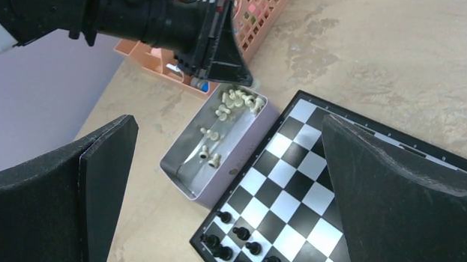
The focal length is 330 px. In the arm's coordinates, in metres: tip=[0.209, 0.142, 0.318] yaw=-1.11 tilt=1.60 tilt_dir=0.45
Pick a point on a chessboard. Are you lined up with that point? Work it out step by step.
Chessboard: pixel (273, 222)
Spot straight below the gripper: (378, 260)
Error right in the image ≈ -0.113 m
Error up in the image ≈ 0.055 m
Image right, in the arm's axes = (cos(yaw), sin(yaw)) = (cos(-1.11), sin(-1.11)) = (0.445, -0.896)
Image up, in the arm's axes = (-sin(yaw), cos(yaw)) = (0.896, 0.445)
Move = error right × image right + error up × image up = -0.113 × (0.445, -0.896) + 0.055 × (0.896, 0.445) = (-0.001, 0.126) m
New position = tip + move = (0.209, 0.142) + (-0.001, 0.126) = (0.208, 0.268) m
Distance to move = √((-0.001)² + 0.126²) = 0.126 m
Lined up (within 0.02 m)? 0.126 ≥ 0.02, so no
